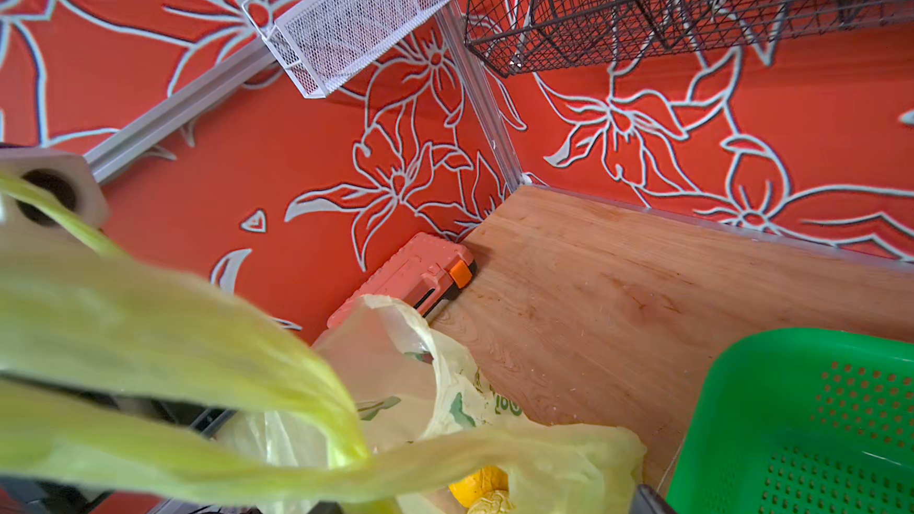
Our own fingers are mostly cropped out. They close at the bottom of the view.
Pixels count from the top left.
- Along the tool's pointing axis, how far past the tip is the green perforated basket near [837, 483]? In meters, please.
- 0.131 m
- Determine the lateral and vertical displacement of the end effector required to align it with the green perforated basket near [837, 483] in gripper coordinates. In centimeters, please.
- right: 27.5 cm and down: 15.6 cm
